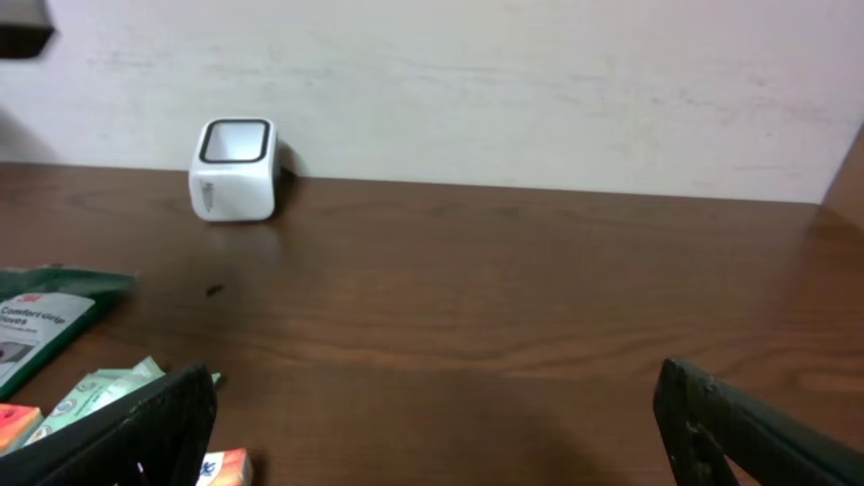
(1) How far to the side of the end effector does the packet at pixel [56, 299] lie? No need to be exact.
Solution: Probably 30 cm left.
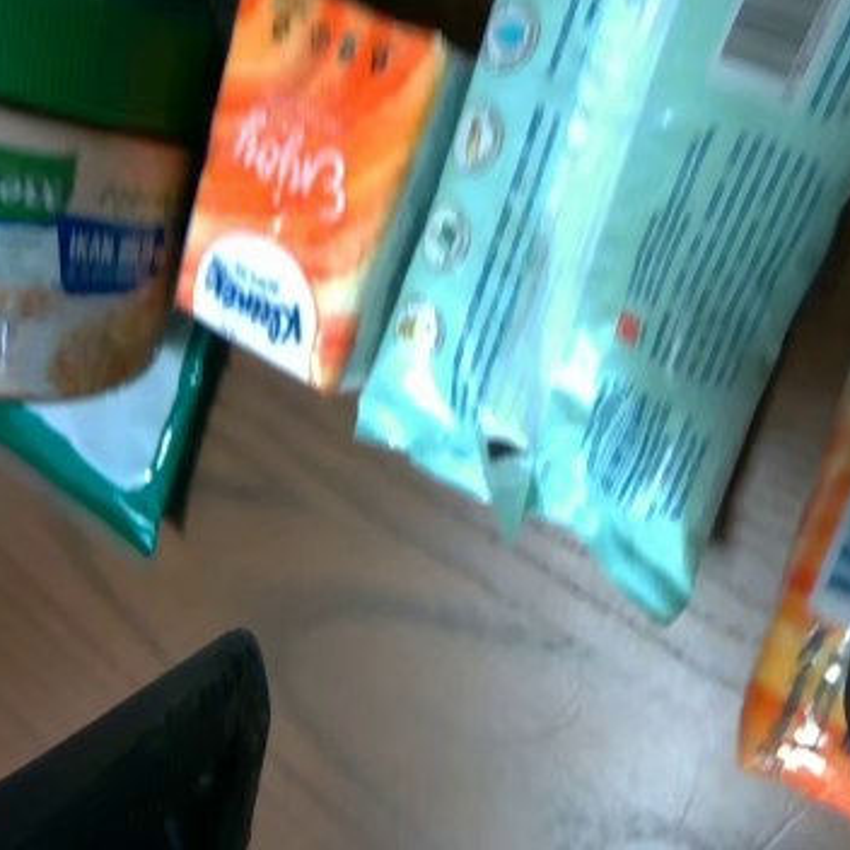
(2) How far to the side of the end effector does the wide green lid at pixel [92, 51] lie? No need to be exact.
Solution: Probably 9 cm left.
